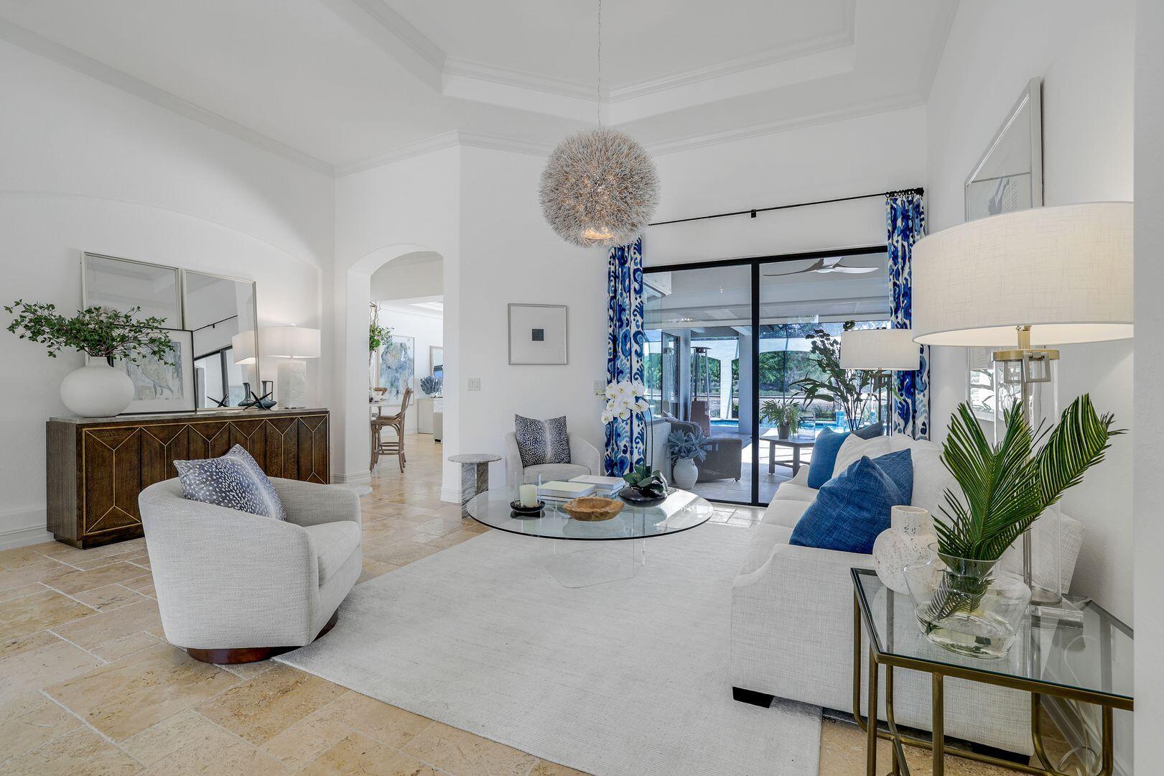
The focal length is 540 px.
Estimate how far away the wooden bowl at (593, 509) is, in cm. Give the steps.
Opposite edges: (562, 507), (623, 507)
Actual size: about 31.8 cm
Size in the image = 623 - 562 = 61 px
Depth = focal length * actual size / size in the image = 540 * 31.8 / 61 = 281.5 cm
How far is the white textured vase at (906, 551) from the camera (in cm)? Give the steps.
Opposite edges: (926, 509), (886, 587)
Actual size: about 22.4 cm
Size in the image = sqrt((926 - 886)^2 + (587 - 509)^2) = 88 px
Depth = focal length * actual size / size in the image = 540 * 22.4 / 88 = 137.5 cm
